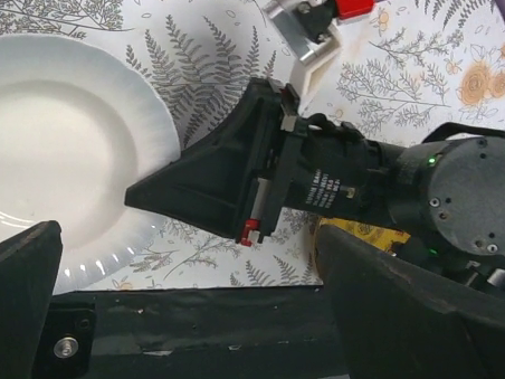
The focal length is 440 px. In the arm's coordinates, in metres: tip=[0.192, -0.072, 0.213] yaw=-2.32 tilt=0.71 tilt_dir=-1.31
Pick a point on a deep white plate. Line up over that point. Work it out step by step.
Deep white plate: at (26, 130)
Spot straight below the gripper: (85, 138)
Offset right in the image ≈ -0.037 m
Offset up in the image ≈ 0.008 m
Image right, in the arm's axes = (cos(yaw), sin(yaw)) = (cos(-2.32), sin(-2.32)) = (-0.681, -0.732)
Image up, in the arm's axes = (-sin(yaw), cos(yaw)) = (0.732, -0.681)
Move = offset right * image right + offset up * image up = -0.037 * (-0.681, -0.732) + 0.008 * (0.732, -0.681) = (0.031, 0.022) m
Target = tip + move = (0.192, -0.072) + (0.031, 0.022) = (0.223, -0.050) m
Distance to move = sqrt(0.031^2 + 0.022^2) = 0.038 m
Lined up before moving (within 0.02 m)? 0.038 >= 0.02, so no
